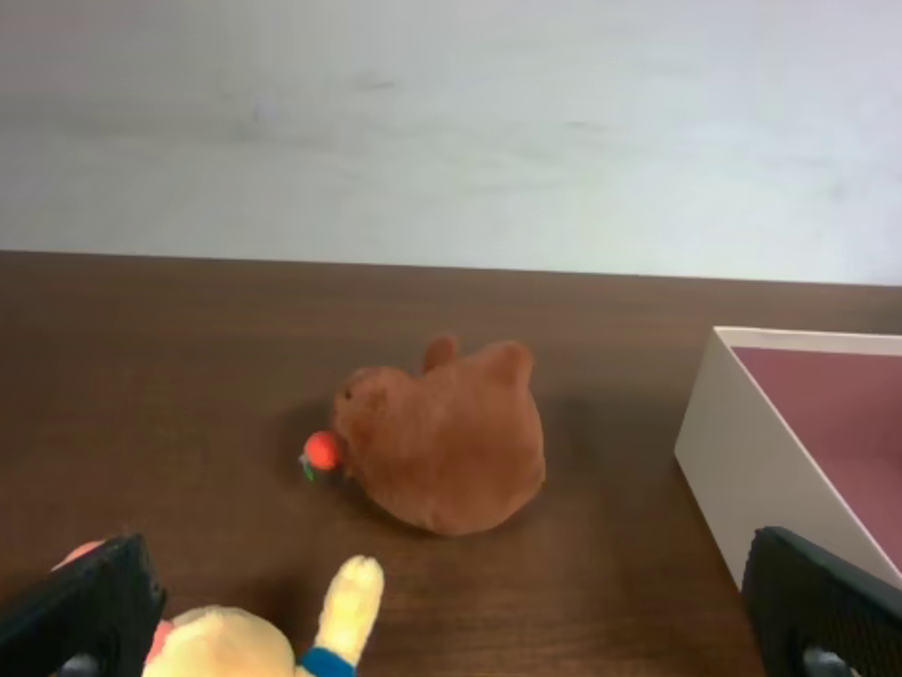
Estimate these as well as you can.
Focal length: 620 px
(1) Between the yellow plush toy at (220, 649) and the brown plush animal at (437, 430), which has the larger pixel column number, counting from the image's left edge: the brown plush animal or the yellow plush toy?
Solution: the brown plush animal
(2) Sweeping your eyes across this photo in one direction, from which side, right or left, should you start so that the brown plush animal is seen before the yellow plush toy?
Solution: right
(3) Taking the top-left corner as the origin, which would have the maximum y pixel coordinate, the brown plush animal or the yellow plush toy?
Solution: the yellow plush toy
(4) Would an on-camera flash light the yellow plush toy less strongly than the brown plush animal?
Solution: no
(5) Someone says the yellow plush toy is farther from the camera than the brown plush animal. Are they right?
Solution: no
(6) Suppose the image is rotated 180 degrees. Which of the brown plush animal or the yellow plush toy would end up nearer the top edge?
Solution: the yellow plush toy
